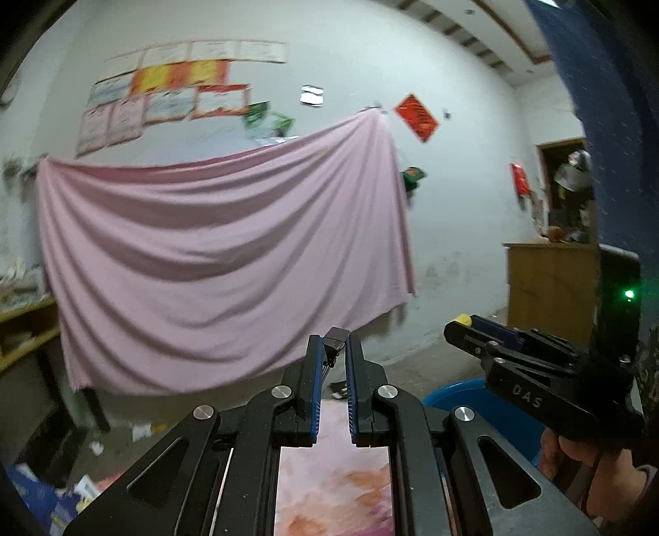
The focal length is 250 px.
the point at (244, 279) distance from viewpoint:
3.4 feet
farther from camera (the point at (423, 183) vs the point at (293, 111)):
the point at (423, 183)
Distance (the point at (370, 307), the point at (444, 281)):
2.2 feet
which nearer the point at (370, 307) or the point at (434, 353):
the point at (370, 307)
direct distance the point at (244, 279)–the point at (423, 183):
4.0 feet
depth of the point at (444, 281):
5.2 feet
the point at (222, 238) z distance from camera:
3.2 feet
